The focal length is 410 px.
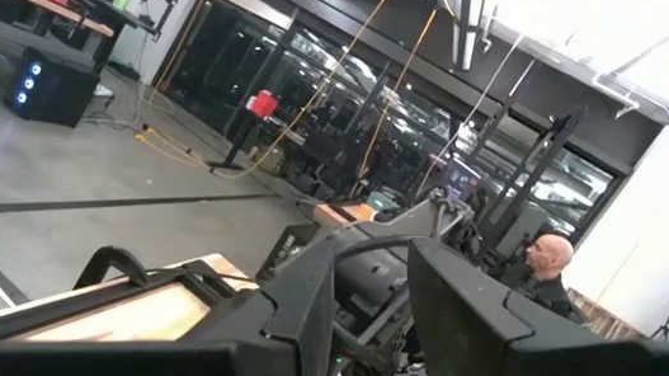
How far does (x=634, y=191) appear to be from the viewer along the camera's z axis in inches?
154.73

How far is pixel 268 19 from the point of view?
201.52 inches

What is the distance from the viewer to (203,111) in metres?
5.36

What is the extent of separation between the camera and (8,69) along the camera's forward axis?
12.167 ft

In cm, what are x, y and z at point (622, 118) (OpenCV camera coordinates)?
(295.8, -71.1, 413.9)

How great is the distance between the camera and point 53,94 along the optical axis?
10.827 ft

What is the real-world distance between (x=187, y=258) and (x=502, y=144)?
3.43 m

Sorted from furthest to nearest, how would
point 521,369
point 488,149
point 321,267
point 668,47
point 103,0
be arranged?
point 488,149, point 103,0, point 668,47, point 321,267, point 521,369

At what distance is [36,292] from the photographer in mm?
1755

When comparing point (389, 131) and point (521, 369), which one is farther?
point (389, 131)

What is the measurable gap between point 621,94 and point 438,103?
1799 millimetres

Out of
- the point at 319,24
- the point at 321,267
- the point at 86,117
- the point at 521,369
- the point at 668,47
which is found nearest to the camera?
the point at 521,369

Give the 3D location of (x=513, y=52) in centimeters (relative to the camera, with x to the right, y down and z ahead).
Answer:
(195.1, -147.4, 442.3)

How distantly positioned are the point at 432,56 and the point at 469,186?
2001 mm

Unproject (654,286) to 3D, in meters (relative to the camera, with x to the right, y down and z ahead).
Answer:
(2.936, 0.903, 3.699)

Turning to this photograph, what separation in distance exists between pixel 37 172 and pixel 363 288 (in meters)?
3.04

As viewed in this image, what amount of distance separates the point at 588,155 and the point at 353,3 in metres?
3.12

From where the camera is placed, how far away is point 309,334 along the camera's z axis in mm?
64

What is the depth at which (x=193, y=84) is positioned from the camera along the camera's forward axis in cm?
540.3

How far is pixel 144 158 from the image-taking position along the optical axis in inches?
152.85

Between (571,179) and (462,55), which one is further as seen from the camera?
(571,179)

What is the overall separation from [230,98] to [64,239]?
3.41 m

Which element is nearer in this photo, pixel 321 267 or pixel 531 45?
pixel 321 267
